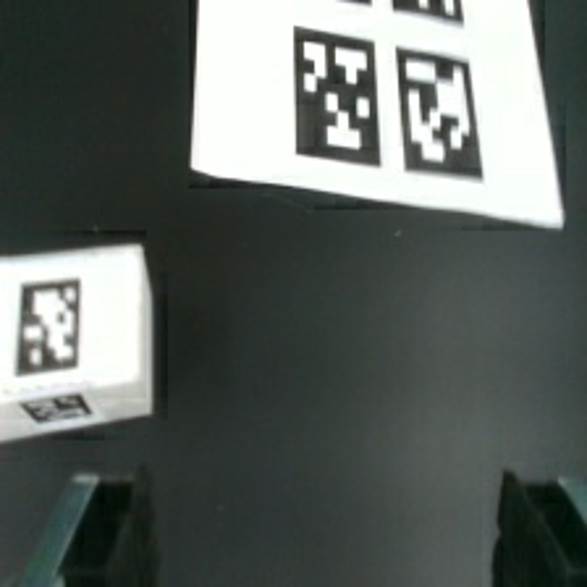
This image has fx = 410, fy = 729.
Q1. Guess how far point (x=331, y=420) is from the lens. No need to be exact.
A1. about 19 centimeters

Q2. Tell me how far into the scene point (x=449, y=150) sits, measured from the camera. No need to be exact.
A2. about 24 centimeters

Q3. What's the camera-distance offset of point (x=318, y=171) beyond point (x=127, y=297)? No need to be exact.
A3. about 7 centimeters

Q4. Now find how far point (x=331, y=420) is from point (x=417, y=113). No need to be exact.
A4. about 12 centimeters

Q5. Depth reading at point (x=399, y=281)? No need to be exact.
A5. about 21 centimeters

Q6. Point (x=449, y=150) from point (x=318, y=171), distance? No need to be exact.
A6. about 8 centimeters

